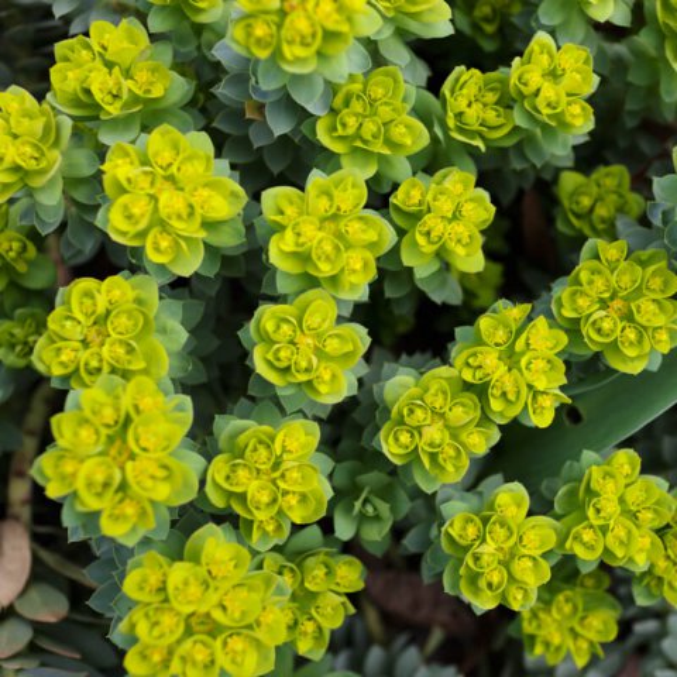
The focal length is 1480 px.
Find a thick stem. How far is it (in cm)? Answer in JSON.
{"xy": [27, 456], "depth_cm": 76.0}
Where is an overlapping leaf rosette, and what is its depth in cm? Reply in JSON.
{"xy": [120, 459], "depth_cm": 60.2}
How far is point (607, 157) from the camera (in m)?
0.82
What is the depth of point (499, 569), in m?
0.66
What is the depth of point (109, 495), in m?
0.59
